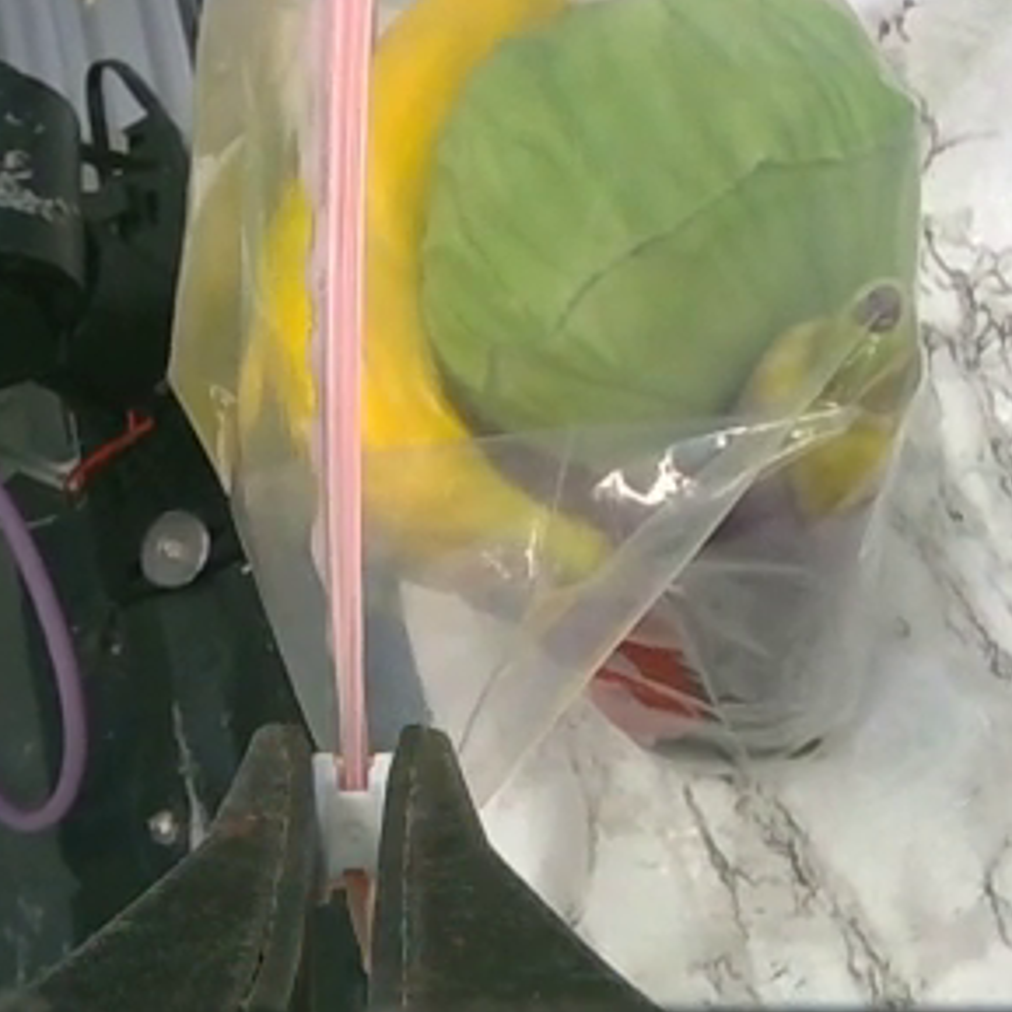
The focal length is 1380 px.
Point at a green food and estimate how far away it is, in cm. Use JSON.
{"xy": [677, 169], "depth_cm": 23.4}
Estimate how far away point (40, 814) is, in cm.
48.1
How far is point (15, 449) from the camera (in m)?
0.556
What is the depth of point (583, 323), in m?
0.238
